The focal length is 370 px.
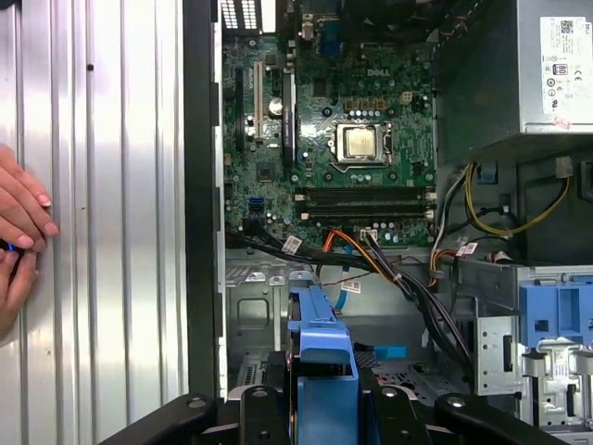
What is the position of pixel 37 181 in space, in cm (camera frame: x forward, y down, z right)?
(42.5, -5.5, -30.1)

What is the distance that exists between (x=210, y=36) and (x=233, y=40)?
0.173m

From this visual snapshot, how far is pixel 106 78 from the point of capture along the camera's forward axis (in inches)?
17.03

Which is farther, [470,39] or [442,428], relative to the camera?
[470,39]

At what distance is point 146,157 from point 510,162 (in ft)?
1.397

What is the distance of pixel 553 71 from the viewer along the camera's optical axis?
0.956 ft

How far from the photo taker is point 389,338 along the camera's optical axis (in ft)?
1.466

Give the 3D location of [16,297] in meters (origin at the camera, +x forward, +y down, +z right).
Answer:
(0.386, 0.074, -0.297)

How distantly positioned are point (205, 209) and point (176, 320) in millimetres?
220

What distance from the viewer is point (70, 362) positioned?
42.4 cm

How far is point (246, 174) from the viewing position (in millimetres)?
420

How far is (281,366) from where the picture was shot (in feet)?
0.455

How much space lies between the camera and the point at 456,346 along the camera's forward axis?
1.084 ft

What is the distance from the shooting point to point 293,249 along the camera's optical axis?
354 millimetres

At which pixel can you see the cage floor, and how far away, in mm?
(254,319), 432 mm

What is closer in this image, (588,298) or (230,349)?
(588,298)

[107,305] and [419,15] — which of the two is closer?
[419,15]

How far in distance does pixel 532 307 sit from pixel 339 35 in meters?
0.318
